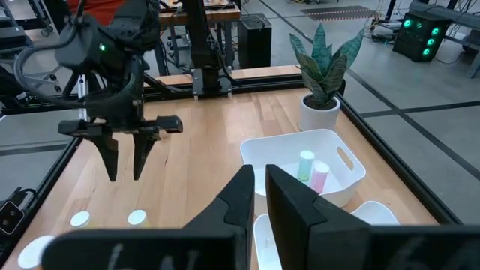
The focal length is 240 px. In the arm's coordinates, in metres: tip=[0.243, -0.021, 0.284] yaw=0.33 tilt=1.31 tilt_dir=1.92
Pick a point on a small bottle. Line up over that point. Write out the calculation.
Small bottle: pixel (137, 217)
Where the gripper would land: below the image
Gap right in the image ≈ -0.176 m
Gap up in the image ≈ 0.145 m
Image right, in the arm's axes = (cos(yaw), sin(yaw)) = (cos(0.33), sin(0.33)) = (0.946, 0.324)
Image up, in the arm's axes = (-sin(yaw), cos(yaw)) = (-0.324, 0.946)
Move = gap right * image right + gap up * image up = -0.176 * (0.946, 0.324) + 0.145 * (-0.324, 0.946) = (-0.213, 0.080) m
Target = tip + move = (0.243, -0.021) + (-0.213, 0.080) = (0.030, 0.059) m
Length of the move = sqrt((-0.213)^2 + 0.080^2) = 0.228 m
Lined up already (within 0.02 m)? 0.228 >= 0.02, so no
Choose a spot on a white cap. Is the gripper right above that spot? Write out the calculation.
White cap: pixel (80, 220)
Where the gripper would land: below the image
Gap right in the image ≈ -0.262 m
Gap up in the image ≈ 0.142 m
Image right, in the arm's axes = (cos(yaw), sin(yaw)) = (cos(0.33), sin(0.33)) = (0.946, 0.324)
Image up, in the arm's axes = (-sin(yaw), cos(yaw)) = (-0.324, 0.946)
Move = gap right * image right + gap up * image up = -0.262 * (0.946, 0.324) + 0.142 * (-0.324, 0.946) = (-0.294, 0.049) m
Target = tip + move = (0.243, -0.021) + (-0.294, 0.049) = (-0.051, 0.028) m
Length of the move = sqrt((-0.294)^2 + 0.049^2) = 0.298 m
Lined up (within 0.02 m)? 0.298 >= 0.02, so no
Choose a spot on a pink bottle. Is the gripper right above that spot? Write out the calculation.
Pink bottle: pixel (320, 167)
Where the gripper would land: below the image
Gap right in the image ≈ 0.123 m
Gap up in the image ≈ 0.239 m
Image right, in the arm's axes = (cos(yaw), sin(yaw)) = (cos(0.33), sin(0.33)) = (0.946, 0.324)
Image up, in the arm's axes = (-sin(yaw), cos(yaw)) = (-0.324, 0.946)
Move = gap right * image right + gap up * image up = 0.123 * (0.946, 0.324) + 0.239 * (-0.324, 0.946) = (0.039, 0.266) m
Target = tip + move = (0.243, -0.021) + (0.039, 0.266) = (0.282, 0.245) m
Length of the move = sqrt(0.039^2 + 0.266^2) = 0.269 m
Lined up (within 0.02 m)? 0.269 >= 0.02, so no
